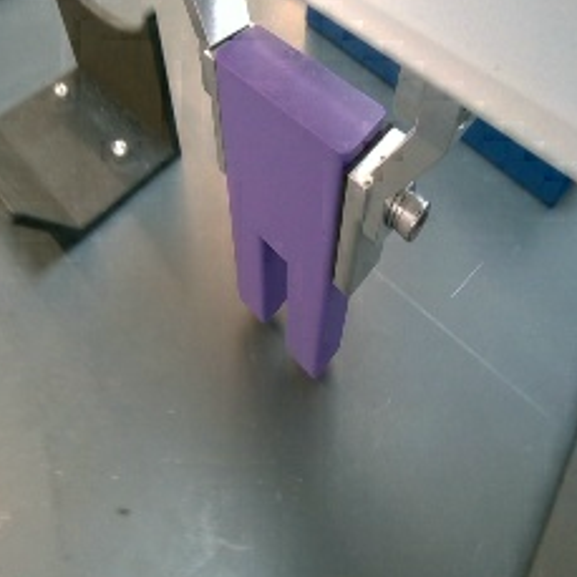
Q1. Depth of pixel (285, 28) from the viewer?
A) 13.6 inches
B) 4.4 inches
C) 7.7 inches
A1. A)

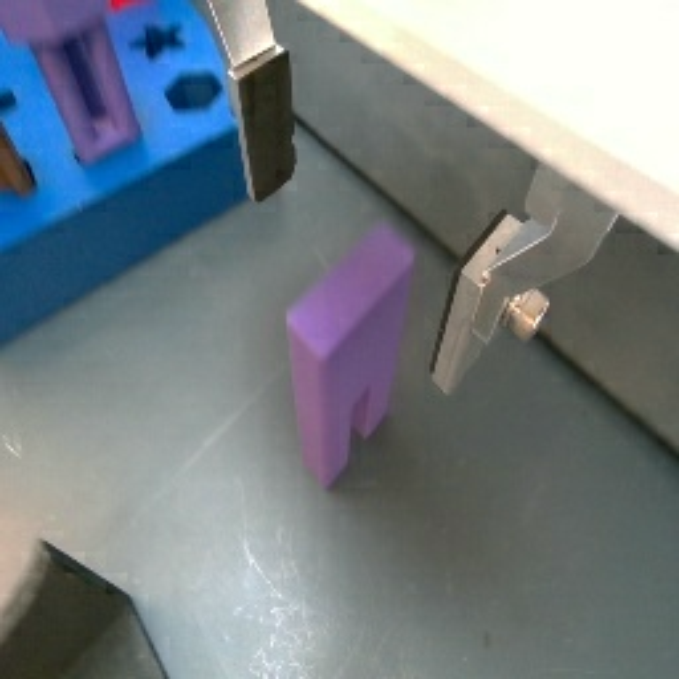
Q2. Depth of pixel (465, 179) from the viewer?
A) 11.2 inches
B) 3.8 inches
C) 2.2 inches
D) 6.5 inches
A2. A)

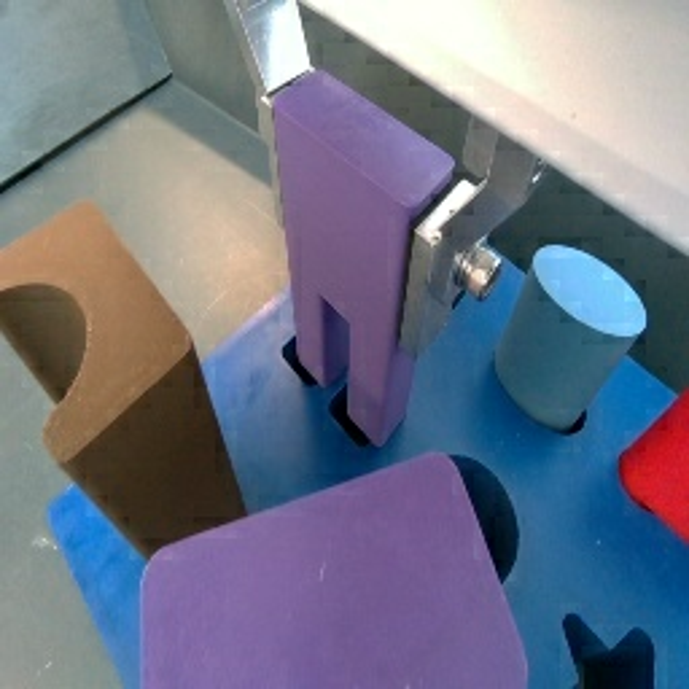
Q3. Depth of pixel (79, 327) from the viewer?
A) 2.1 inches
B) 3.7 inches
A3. B)

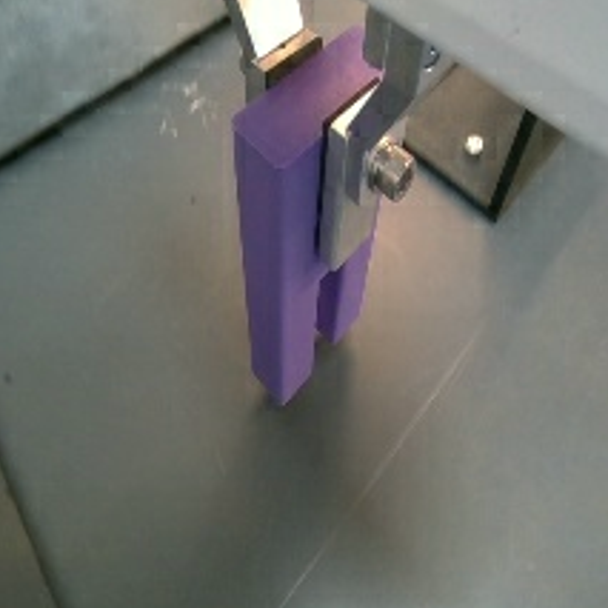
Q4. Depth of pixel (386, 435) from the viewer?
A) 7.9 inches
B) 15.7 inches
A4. A)

